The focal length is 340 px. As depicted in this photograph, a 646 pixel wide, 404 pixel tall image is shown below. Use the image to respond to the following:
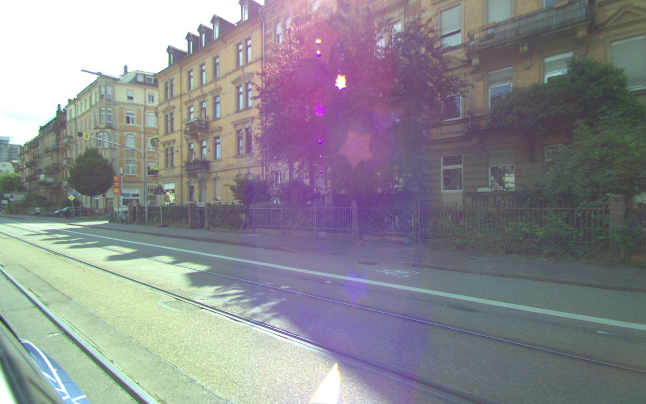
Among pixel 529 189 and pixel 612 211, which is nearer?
pixel 612 211

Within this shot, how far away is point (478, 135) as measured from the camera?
48.5 ft

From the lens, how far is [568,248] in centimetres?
853

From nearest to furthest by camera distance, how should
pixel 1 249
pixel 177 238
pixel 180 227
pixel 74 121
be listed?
pixel 1 249
pixel 177 238
pixel 180 227
pixel 74 121

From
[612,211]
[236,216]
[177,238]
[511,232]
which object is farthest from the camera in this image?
[236,216]

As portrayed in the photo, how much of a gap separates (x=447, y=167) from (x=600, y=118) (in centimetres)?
602

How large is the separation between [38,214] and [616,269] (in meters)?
56.3

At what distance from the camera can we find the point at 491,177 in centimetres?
1552

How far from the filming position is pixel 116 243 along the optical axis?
541 inches

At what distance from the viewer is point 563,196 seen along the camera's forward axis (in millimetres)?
10078

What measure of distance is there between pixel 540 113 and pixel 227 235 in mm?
13999

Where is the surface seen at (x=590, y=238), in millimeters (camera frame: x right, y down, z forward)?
(6813, 916, 8376)

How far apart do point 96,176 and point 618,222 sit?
167 ft

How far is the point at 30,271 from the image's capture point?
25.7 ft

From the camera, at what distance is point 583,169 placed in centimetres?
990

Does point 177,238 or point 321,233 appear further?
point 177,238

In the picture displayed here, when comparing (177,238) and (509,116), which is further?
(177,238)

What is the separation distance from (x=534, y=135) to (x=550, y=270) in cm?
820

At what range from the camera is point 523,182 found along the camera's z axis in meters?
14.4

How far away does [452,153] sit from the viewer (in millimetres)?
16449

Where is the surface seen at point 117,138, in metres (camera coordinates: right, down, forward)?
(-30.17, -9.17, 50.47)

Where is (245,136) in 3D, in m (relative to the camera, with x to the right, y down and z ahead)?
(-5.91, -5.09, 27.19)

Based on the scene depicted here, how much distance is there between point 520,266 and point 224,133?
85.6ft
